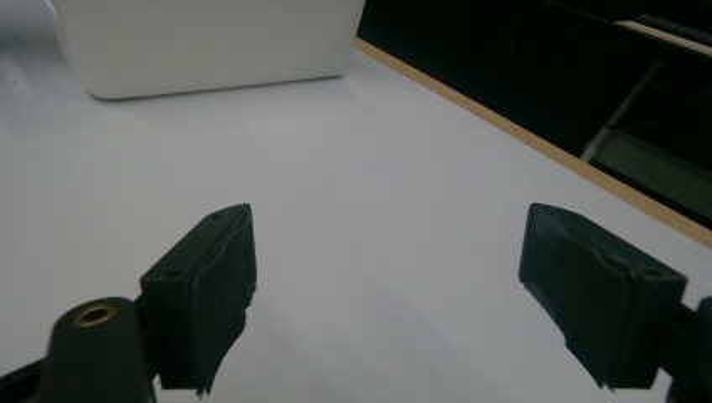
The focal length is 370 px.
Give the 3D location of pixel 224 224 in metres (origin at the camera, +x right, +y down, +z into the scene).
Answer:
(-0.029, 0.005, 0.082)

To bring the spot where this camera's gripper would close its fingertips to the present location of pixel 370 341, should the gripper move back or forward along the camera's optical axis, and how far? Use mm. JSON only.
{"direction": "forward", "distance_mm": 68}

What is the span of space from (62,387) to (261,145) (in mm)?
257

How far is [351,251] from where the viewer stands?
0.23 meters

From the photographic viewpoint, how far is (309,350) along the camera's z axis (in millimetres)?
171

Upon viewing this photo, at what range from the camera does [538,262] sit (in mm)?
89

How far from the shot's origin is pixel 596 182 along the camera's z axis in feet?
1.38

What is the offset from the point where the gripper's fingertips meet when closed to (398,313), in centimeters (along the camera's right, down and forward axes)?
(1.5, 5.4, 8.5)

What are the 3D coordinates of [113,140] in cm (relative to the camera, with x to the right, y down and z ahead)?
(-17.0, -4.3, 25.5)

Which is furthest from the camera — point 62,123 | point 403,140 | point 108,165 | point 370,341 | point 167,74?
point 403,140

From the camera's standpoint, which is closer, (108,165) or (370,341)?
(370,341)

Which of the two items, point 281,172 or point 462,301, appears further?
point 281,172

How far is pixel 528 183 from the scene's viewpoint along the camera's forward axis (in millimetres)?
339

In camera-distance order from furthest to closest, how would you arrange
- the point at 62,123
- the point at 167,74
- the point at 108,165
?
the point at 167,74
the point at 62,123
the point at 108,165

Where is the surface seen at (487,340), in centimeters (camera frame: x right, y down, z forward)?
(7.2, 7.5, 19.7)

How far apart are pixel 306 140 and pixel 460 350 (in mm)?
202

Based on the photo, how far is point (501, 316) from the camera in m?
0.21

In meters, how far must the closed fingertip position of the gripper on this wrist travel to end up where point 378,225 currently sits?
0.14

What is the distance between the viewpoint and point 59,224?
0.19 metres

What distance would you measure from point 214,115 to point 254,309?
19.4cm

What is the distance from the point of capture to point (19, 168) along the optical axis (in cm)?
21.6

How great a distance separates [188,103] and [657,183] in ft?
5.74

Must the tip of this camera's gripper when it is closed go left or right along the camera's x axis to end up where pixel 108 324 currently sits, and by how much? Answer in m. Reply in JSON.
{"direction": "left", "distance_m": 0.047}

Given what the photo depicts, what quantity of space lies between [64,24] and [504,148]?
388 millimetres

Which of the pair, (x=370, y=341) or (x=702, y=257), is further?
(x=702, y=257)

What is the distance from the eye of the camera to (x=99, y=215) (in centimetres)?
20.3

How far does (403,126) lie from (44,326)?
0.31 metres
